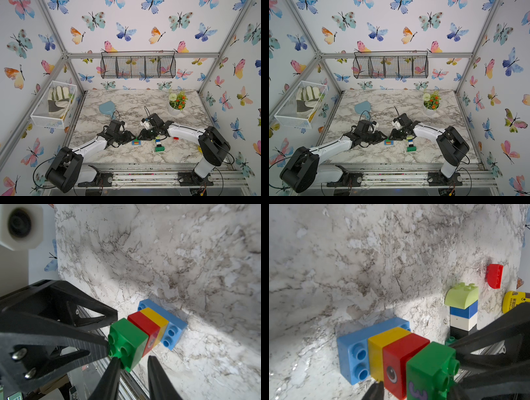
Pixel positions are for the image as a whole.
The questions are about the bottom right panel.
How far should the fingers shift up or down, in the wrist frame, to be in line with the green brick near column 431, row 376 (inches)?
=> up by 0.4 inches
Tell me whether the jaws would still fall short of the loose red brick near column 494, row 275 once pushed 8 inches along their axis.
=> yes
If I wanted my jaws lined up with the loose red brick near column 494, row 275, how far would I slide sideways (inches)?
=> right by 6.6 inches
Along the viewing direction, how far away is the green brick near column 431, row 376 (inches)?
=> 3.6 inches
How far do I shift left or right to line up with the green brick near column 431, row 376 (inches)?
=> right by 0.4 inches
